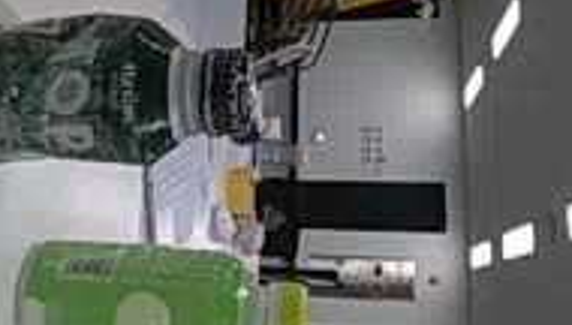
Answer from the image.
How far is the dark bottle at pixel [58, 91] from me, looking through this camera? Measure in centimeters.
Roughly 26.0 cm.

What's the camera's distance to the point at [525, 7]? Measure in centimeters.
About 674.3 cm from the camera.

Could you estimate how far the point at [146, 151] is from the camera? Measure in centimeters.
Maybe 27.3 cm.

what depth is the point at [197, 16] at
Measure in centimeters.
It's roughly 54.0 cm from the lens.

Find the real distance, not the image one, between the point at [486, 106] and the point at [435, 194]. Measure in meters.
About 1.663 m, straight-line.

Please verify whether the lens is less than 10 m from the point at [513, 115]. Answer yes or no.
yes

